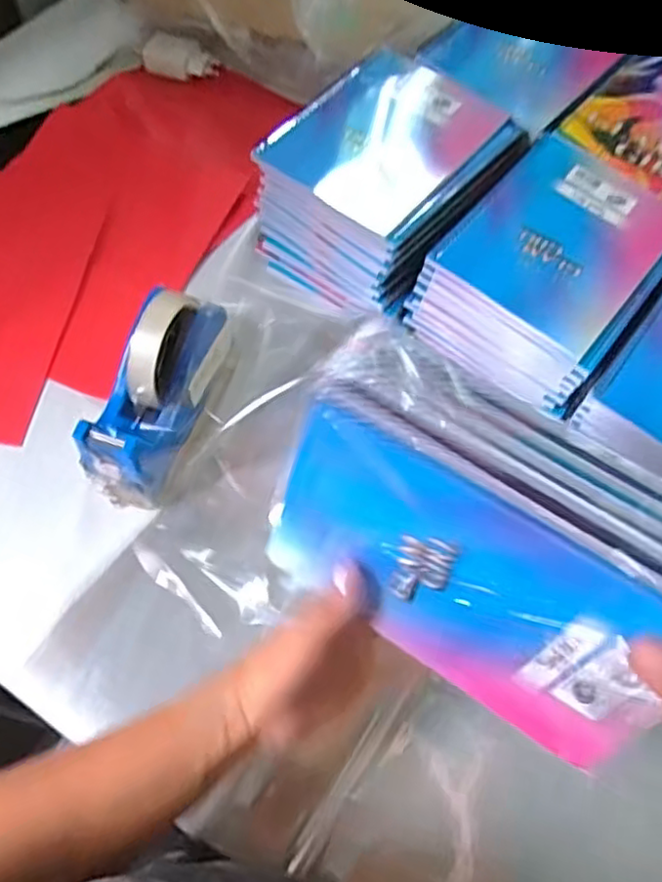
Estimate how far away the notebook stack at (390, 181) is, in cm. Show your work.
Opposite edges: (449, 78), (285, 277)
True size ≈ 24.3 cm
Size in pixels = sqrt((449 - 285)^2 + (277 - 78)^2) = 258 px
Focal length ≈ 660 px
Depth = focal length * true size / size in pixels = 660 * 24.3 / 258 = 62.2 cm
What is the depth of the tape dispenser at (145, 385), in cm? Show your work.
Opposite edges: (208, 302), (111, 500)
True size ≈ 16.9 cm
Size in pixels = sqrt((208 - 111)^2 + (500 - 302)^2) = 220 px
Depth = focal length * true size / size in pixels = 660 * 16.9 / 220 = 50.7 cm
